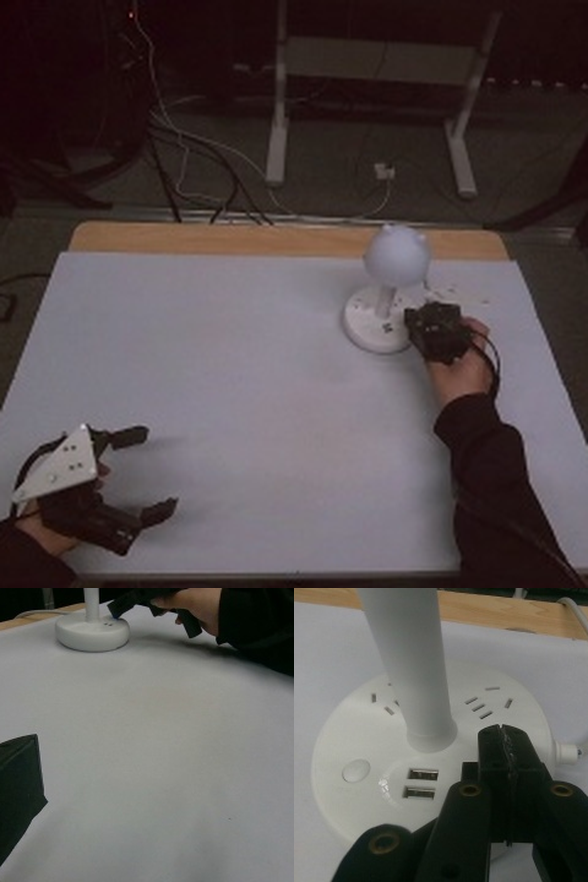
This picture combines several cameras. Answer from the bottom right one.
### Do you know how wide the round button at (357, 771) is? (in cm)
1.2 centimetres

### Compute the depth of the round button at (357, 771) in camera coordinates. (in cm)
11.9 centimetres

